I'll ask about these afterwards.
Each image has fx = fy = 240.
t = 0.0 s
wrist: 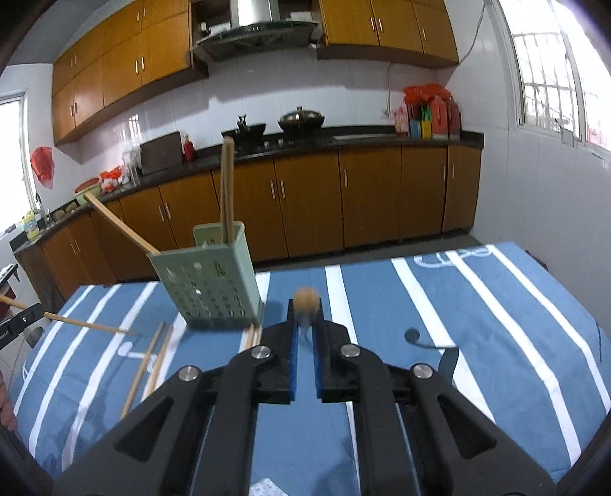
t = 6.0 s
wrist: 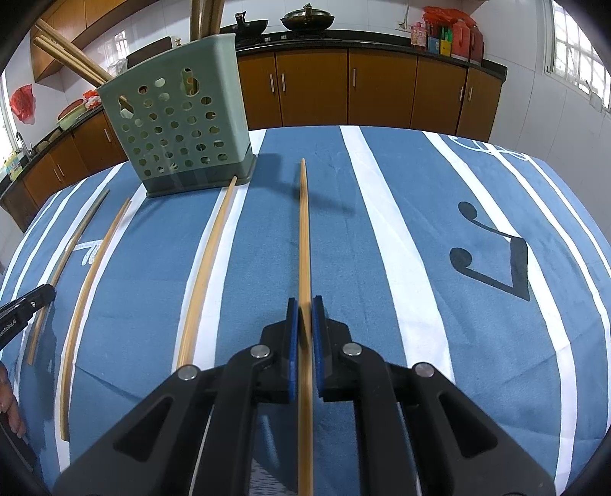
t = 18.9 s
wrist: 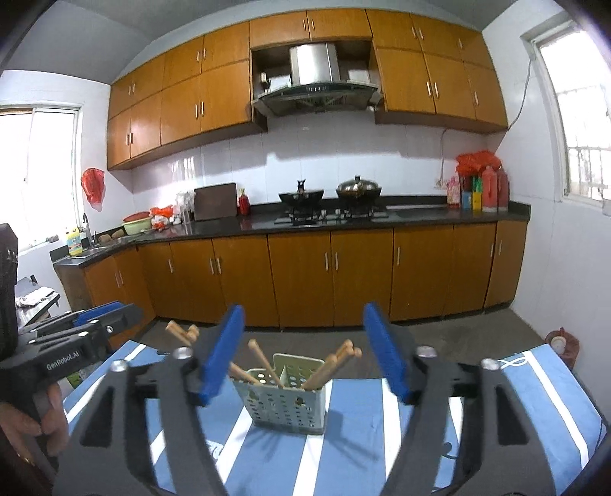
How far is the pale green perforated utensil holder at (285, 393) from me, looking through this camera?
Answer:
0.27 m.
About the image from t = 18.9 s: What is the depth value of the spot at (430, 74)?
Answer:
1.15 m.
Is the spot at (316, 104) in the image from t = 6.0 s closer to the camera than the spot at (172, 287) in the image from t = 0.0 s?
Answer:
No.
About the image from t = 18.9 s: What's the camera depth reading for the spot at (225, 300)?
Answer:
1.57 m.
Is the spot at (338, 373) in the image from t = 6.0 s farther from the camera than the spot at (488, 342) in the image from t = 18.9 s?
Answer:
No.
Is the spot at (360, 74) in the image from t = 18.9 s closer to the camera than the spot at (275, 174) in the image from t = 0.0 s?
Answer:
No.
